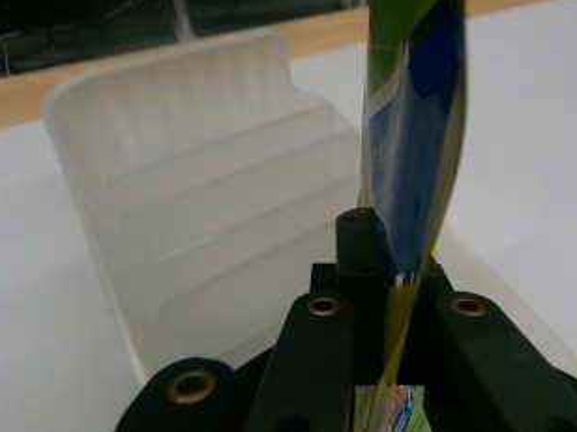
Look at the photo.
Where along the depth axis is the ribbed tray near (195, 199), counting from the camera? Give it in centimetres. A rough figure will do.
Around 24cm.
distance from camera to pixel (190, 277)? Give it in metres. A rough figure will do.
Around 0.22m.
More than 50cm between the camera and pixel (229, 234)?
No.
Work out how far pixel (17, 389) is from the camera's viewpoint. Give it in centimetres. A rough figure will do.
Around 20cm.
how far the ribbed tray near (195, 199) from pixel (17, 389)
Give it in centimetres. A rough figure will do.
Around 12cm.
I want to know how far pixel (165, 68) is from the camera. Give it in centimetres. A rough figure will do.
Around 21cm.
